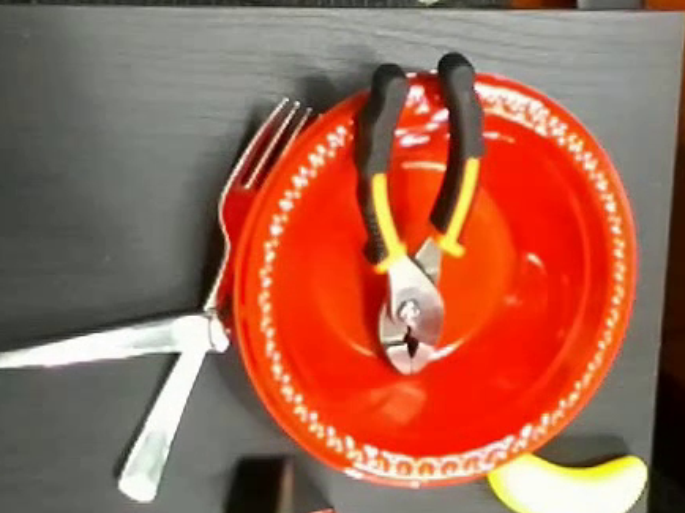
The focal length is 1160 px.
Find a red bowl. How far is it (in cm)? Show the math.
Pixel: (423, 428)
Edge pixels: (233, 316), (636, 252)
Apparent size = sqrt((636 - 233)^2 + (316 - 252)^2) = 408 px
True size: about 18.0 cm
Depth = focal length * true size / apparent size = 1160 * 18.0 / 408 = 51.2 cm
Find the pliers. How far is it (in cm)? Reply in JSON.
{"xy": [409, 318], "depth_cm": 51.2}
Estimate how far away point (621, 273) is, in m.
0.512
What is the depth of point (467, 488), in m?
0.578
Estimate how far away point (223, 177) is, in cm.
49.6
